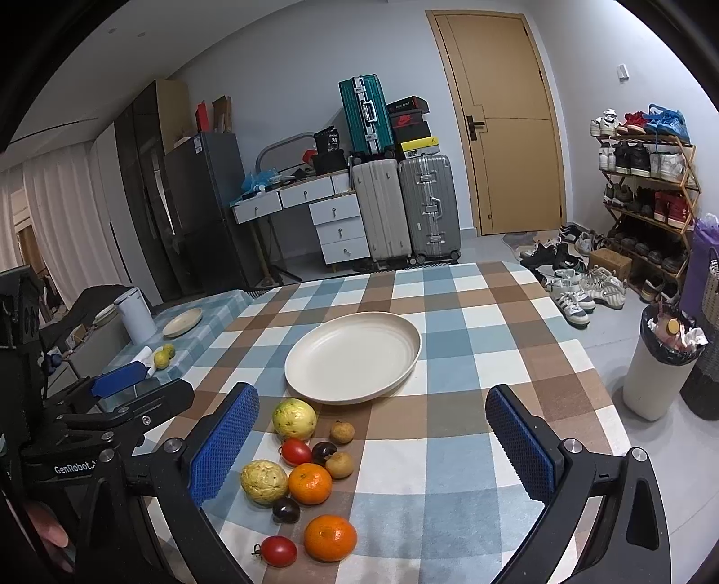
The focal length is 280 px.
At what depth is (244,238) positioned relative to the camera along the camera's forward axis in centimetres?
208.4

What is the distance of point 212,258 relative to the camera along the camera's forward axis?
6.718ft

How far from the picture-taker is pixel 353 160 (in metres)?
1.68

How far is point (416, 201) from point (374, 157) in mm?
421

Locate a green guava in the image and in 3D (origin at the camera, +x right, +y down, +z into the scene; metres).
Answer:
(295, 419), at (-0.082, 0.114, 0.267)

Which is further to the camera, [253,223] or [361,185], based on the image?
[253,223]

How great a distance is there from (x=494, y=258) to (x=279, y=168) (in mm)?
1912

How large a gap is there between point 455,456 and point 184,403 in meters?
0.24

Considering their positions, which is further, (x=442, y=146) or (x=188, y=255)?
(x=188, y=255)

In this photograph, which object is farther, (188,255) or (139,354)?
(188,255)

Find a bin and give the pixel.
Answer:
(661, 373)

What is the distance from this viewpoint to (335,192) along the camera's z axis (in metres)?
1.77

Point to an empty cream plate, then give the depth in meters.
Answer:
(353, 354), 0.410 meters

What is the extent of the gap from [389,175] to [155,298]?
2.81m

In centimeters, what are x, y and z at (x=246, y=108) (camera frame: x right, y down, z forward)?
(-116.0, -186.4, 181.8)

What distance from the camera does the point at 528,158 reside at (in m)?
1.82

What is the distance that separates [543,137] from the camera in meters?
1.68

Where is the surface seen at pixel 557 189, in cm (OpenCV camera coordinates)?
(166.4, -109.5, 188.9)

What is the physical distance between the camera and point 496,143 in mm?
1810

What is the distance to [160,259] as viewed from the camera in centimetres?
219.9

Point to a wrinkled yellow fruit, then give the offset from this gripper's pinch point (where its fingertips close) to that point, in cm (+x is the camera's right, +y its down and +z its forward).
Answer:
(264, 482), offset (-9.8, 11.8, 7.1)
